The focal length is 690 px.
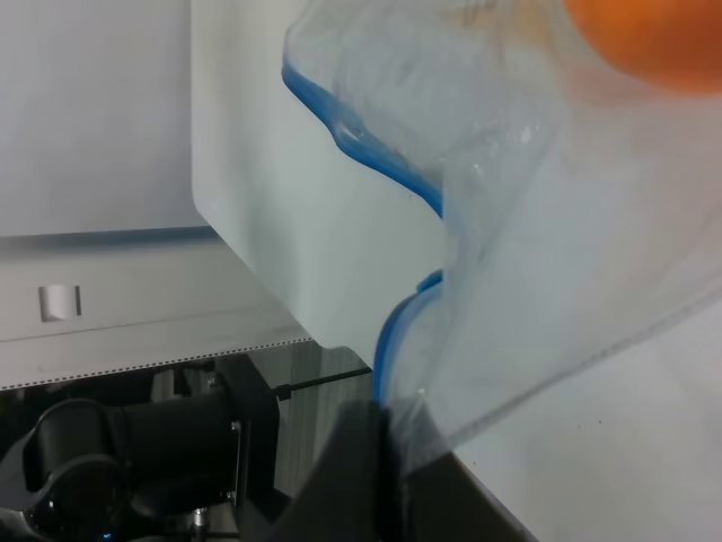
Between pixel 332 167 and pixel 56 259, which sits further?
pixel 56 259

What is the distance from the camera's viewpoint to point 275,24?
54.4cm

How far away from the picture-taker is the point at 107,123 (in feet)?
2.743

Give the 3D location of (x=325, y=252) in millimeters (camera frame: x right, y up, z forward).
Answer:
(-28, 15, 512)

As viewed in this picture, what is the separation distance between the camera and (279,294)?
1.970ft

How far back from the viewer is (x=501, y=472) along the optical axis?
356mm

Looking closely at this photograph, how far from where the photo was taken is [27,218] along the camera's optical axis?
87.9 centimetres

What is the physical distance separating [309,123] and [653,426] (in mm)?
334

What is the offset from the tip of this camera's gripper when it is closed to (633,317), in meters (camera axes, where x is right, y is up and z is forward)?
(0.102, 0.012, 0.149)

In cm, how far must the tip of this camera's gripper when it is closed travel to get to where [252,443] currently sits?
44.6

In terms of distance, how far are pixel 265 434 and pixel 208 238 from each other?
70.7 cm

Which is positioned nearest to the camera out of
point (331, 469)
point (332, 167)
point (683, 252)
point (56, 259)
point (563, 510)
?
point (331, 469)

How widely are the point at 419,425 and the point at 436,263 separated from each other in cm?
28.7

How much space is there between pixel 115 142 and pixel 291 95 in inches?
16.12

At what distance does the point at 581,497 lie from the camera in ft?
1.008

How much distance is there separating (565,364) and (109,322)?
1.069 metres

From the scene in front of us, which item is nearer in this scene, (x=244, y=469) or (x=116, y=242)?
(x=244, y=469)

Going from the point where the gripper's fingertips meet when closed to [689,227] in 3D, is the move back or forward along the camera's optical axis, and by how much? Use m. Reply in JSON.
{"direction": "forward", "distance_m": 0.124}

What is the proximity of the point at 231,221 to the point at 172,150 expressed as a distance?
0.253m

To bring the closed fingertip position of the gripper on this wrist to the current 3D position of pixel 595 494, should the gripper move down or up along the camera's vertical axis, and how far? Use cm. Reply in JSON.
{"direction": "down", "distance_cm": 6.6}

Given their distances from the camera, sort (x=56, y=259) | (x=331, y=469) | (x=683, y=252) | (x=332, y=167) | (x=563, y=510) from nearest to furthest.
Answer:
(x=331, y=469) < (x=683, y=252) < (x=563, y=510) < (x=332, y=167) < (x=56, y=259)

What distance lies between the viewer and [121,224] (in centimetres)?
94.3

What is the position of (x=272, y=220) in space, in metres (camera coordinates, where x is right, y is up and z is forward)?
(-0.080, 0.045, 0.599)

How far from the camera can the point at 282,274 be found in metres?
0.591

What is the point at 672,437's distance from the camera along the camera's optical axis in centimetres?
26.3

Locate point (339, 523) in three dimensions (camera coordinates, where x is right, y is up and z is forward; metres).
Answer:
(-0.003, -0.029, 0.081)

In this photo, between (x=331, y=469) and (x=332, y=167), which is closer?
(x=331, y=469)
